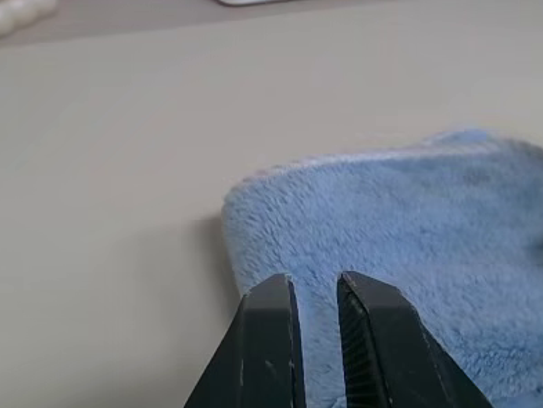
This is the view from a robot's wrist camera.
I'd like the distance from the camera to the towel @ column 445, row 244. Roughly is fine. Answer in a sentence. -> Looking through the camera, the towel @ column 445, row 244 is about 20cm away.
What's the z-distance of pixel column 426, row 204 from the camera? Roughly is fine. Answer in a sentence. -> Relative to the camera, pixel column 426, row 204 sits at a depth of 22cm.
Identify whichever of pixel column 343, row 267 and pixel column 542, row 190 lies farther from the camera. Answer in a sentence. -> Of pixel column 343, row 267 and pixel column 542, row 190, the one with the larger depth is pixel column 542, row 190.
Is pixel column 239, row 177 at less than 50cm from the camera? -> Yep.
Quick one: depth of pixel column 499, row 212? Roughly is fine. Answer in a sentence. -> Pixel column 499, row 212 appears at a camera distance of 22cm.
